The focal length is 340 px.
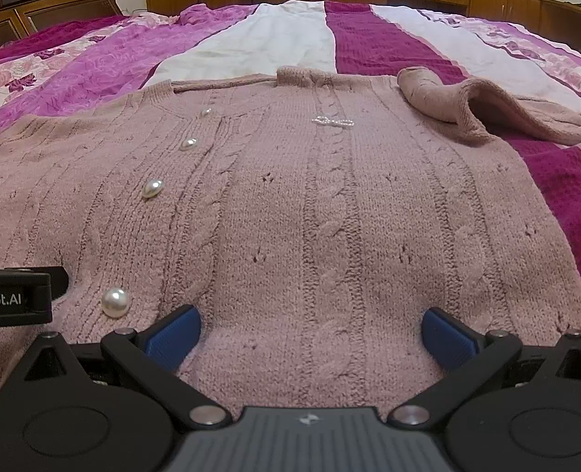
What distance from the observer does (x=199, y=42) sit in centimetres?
64.6

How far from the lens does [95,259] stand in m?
0.152

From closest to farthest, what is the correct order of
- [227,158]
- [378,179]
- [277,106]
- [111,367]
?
[111,367]
[378,179]
[227,158]
[277,106]

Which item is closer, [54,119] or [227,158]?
[227,158]

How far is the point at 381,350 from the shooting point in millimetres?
117

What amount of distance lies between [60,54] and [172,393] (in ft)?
3.645

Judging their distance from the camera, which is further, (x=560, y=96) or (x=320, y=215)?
(x=560, y=96)

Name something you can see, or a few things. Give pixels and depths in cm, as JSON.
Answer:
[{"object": "bedspread", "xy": [404, 44], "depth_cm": 53.0}]

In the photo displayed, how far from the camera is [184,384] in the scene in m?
0.066

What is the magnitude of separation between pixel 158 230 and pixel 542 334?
0.180 m

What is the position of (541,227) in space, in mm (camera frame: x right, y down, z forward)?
(122, -4, 136)

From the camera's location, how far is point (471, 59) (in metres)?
0.453

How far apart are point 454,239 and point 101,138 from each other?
0.296 meters

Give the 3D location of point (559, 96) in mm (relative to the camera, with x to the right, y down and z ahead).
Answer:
(362, -190, 333)

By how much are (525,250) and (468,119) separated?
0.138 m

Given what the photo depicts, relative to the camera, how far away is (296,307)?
132mm

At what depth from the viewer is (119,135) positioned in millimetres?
275

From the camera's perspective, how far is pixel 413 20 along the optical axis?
0.860 metres
